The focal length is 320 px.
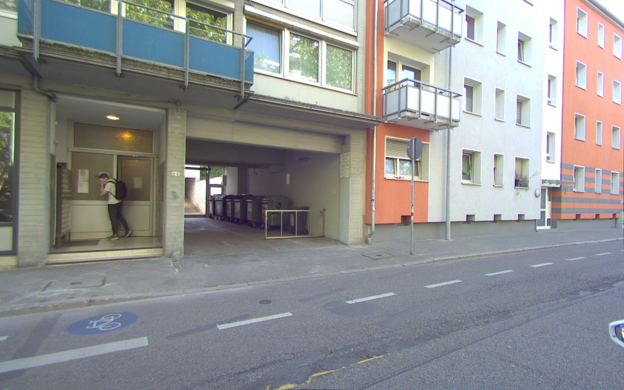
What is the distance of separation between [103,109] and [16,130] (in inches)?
74.9

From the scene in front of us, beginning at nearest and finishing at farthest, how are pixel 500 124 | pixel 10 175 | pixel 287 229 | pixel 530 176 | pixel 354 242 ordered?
1. pixel 10 175
2. pixel 354 242
3. pixel 287 229
4. pixel 500 124
5. pixel 530 176

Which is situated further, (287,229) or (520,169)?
(520,169)

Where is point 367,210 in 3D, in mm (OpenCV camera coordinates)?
(1684, 406, 10237)

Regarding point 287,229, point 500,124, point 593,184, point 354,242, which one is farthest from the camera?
point 593,184

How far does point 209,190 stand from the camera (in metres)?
21.3

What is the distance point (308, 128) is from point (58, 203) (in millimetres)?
6529

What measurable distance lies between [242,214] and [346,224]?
7619 millimetres

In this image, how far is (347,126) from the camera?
10.0 m

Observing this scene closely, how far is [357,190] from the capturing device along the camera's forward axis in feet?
33.6

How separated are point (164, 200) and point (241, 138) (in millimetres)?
2620

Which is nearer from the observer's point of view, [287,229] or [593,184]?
[287,229]

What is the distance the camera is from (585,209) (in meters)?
18.5

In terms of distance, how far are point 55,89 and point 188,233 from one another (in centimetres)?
561

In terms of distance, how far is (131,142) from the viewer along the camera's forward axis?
9.19 m

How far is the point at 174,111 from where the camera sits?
24.5 feet

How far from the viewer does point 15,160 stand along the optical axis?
19.8 feet

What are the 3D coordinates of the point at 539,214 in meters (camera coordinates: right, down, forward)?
(12.21, 0.89, 17.32)

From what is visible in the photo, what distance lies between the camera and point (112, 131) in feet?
29.4

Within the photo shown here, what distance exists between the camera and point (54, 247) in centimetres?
686

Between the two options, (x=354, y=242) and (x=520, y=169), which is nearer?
(x=354, y=242)

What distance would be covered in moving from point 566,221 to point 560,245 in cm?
823

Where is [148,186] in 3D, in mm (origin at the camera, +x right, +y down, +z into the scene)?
(-4900, -311, 9459)
